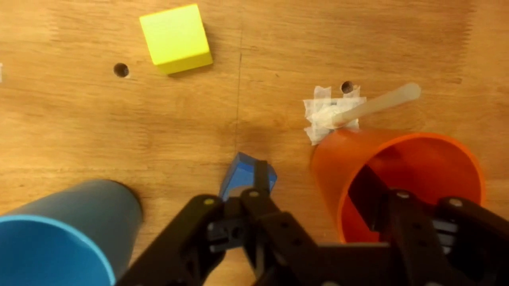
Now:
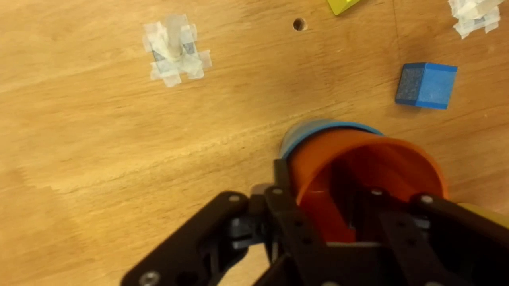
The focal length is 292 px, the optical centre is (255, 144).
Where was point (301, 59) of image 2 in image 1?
[116, 109]
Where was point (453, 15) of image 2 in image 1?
[306, 117]
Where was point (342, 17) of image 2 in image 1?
[175, 78]
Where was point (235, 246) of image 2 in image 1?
on the gripper
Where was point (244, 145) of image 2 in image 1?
[23, 183]
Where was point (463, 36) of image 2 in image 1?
[313, 143]
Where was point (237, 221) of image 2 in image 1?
on the gripper
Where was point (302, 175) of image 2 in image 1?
moved
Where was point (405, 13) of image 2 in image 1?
[250, 97]
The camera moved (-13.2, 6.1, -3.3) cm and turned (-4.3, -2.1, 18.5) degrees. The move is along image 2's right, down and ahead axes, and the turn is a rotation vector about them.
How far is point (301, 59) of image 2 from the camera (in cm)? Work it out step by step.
In image 1: (116, 109)
Lens distortion: small
With the camera's turn undone = (116, 109) rotated by (4.3, 2.1, -18.5) degrees = (121, 132)
Parallax in x = 121 − 301 = -180 px
Pixels from centre = 121 − 255 = -134 px
Depth = (focal length × move right − pixels from centre × move ahead) / parallax = (292 × (-13.2) − (-134) × (-3.3)) / (-180) = (-3854.4 − 442.2) / (-180) = -4296.6 / (-180) = 23.9 cm
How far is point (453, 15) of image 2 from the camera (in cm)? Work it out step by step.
In image 1: (306, 117)
Lens distortion: small
With the camera's turn undone = (306, 117) rotated by (4.3, 2.1, -18.5) degrees = (303, 78)
Parallax in x = 303 − 453 = -150 px
Pixels from centre = 303 − 255 = 48 px
Depth = (focal length × move right − pixels from centre × move ahead) / parallax = (292 × (-13.2) − 48 × (-3.3)) / (-150) = (-3854.4 − (-158.4)) / (-150) = -3696 / (-150) = 24.6 cm
